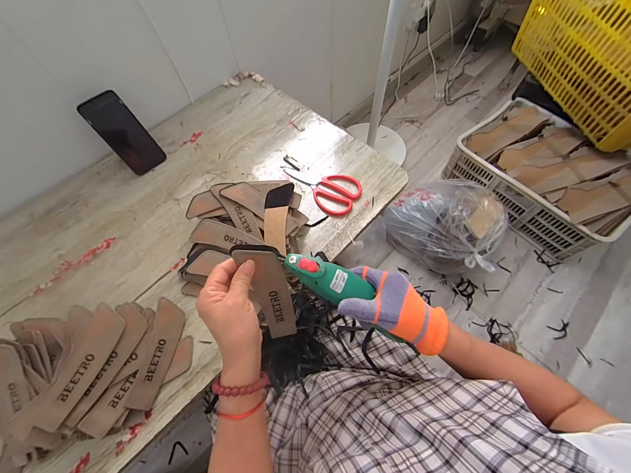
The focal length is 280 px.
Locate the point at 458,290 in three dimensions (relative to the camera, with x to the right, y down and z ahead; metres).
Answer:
(0.543, 0.204, 1.046)

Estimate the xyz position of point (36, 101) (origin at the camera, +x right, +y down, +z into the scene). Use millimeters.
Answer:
(-829, -401, 818)

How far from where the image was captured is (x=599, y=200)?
3.159 ft

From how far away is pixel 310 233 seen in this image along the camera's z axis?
1.877ft

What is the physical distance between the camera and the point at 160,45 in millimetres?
634

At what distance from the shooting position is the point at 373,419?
0.30m

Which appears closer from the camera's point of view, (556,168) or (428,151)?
(556,168)

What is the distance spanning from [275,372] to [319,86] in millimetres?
1145

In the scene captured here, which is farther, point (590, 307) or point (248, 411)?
point (590, 307)

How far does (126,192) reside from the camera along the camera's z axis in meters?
0.64

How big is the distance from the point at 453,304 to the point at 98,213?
1.12 metres

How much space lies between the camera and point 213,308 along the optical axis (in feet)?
0.97

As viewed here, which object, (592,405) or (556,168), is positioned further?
(556,168)

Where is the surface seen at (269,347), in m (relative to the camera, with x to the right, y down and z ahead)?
(-0.083, 0.203, 0.504)

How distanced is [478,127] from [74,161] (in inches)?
63.13

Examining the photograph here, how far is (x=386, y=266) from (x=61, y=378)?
0.96m

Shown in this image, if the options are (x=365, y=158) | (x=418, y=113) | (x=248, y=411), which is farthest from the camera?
(x=418, y=113)

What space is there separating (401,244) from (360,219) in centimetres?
56.9

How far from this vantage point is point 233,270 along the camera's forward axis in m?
0.33

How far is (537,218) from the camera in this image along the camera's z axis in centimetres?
104.1

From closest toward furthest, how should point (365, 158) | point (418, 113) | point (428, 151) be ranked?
point (365, 158), point (428, 151), point (418, 113)

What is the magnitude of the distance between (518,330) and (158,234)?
117.3 cm

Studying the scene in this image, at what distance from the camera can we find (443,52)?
1717mm
